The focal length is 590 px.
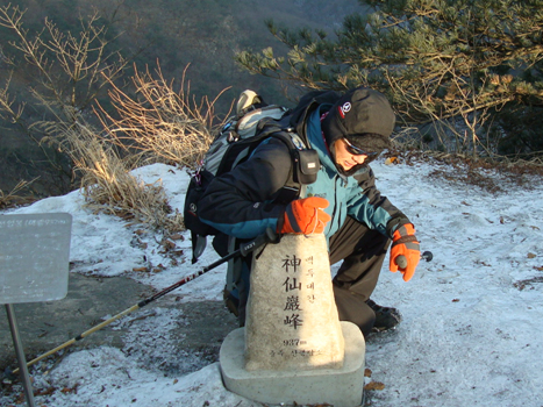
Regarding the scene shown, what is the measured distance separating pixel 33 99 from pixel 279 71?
21.5 metres

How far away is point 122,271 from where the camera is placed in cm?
462

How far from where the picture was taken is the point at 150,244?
496cm

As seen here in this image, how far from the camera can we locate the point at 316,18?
4186cm

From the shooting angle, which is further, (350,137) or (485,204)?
(485,204)

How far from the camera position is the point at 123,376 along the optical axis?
9.95 ft

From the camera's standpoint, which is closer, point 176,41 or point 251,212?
point 251,212

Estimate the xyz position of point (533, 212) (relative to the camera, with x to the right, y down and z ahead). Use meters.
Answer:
(2.34, 0.07, 5.02)

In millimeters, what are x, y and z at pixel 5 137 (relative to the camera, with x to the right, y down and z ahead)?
(-10542, -2602, 25652)

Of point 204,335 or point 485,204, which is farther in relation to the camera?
point 485,204

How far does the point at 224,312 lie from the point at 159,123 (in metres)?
3.34

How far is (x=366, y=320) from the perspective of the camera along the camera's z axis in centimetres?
310

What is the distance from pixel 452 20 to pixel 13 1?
32114 mm

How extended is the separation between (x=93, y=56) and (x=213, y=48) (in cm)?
1109

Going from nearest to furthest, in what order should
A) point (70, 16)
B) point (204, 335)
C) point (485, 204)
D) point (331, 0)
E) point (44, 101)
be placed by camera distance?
point (204, 335)
point (485, 204)
point (44, 101)
point (70, 16)
point (331, 0)

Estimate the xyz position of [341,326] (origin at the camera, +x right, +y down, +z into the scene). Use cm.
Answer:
(34, 60, 284)

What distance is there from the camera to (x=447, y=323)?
3160 mm

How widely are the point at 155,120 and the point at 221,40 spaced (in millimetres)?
31855

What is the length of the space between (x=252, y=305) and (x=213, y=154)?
29.8 inches

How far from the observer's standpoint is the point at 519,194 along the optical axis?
5578 mm

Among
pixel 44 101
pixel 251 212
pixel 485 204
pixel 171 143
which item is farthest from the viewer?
pixel 44 101

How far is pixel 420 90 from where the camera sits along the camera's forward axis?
7.60m

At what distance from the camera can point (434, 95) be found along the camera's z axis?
24.6 feet
